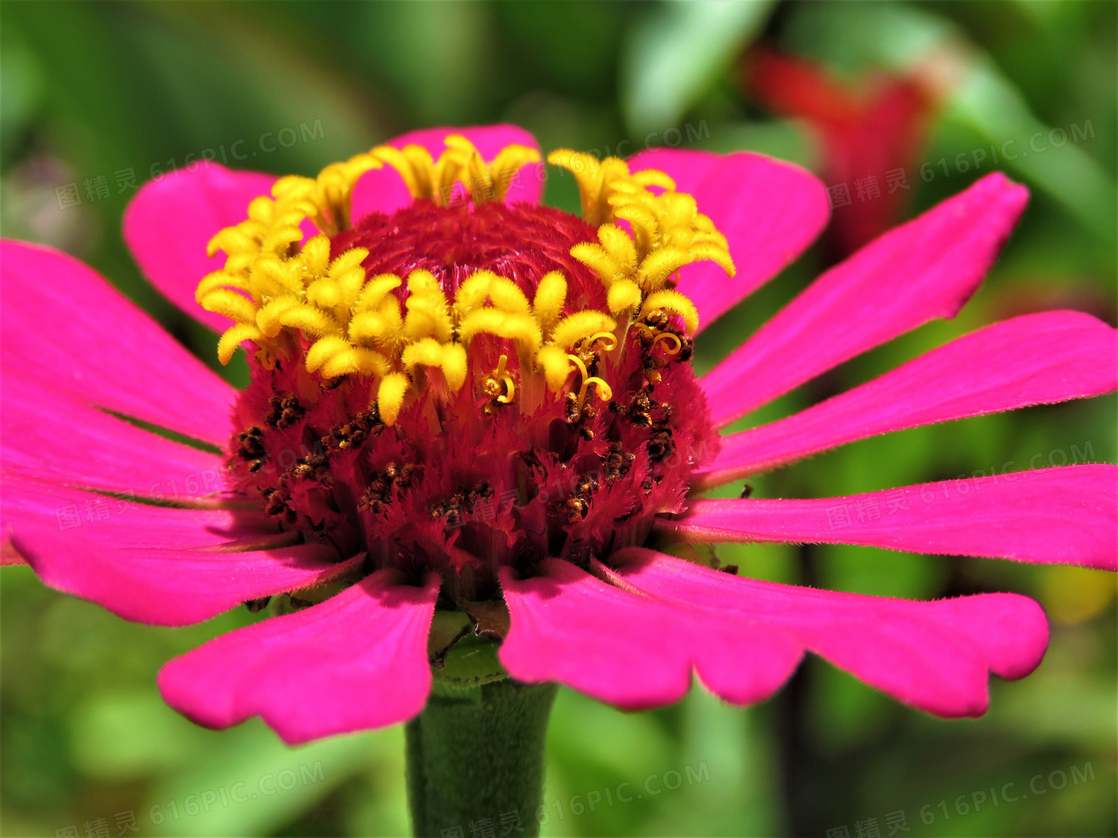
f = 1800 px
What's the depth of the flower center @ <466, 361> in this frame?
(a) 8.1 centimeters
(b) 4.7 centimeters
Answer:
a
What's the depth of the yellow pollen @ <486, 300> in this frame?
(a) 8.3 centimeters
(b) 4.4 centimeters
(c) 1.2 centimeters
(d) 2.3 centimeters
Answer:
a
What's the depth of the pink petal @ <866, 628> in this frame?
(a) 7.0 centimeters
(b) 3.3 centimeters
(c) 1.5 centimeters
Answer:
a
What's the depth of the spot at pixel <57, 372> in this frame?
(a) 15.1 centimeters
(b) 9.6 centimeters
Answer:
b
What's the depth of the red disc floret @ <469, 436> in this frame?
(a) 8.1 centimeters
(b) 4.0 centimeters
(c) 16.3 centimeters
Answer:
a
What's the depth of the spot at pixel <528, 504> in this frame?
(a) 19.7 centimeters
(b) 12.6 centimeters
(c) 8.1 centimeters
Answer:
c
